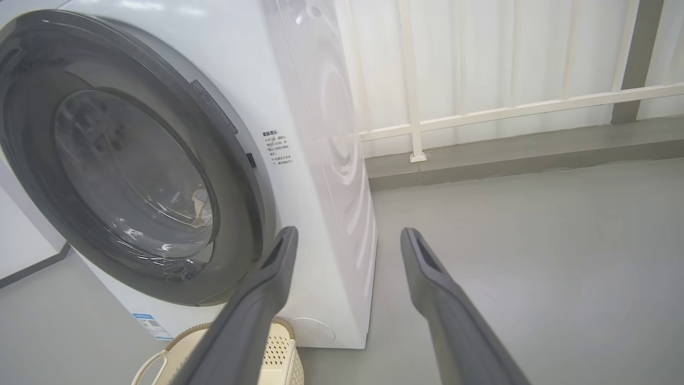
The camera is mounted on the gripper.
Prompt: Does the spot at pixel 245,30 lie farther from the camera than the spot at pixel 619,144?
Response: no

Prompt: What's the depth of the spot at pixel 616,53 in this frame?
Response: 96.9 centimeters

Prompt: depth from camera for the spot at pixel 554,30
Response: 97.9 centimeters

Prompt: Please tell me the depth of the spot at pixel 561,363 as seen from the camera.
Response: 47.8 centimeters

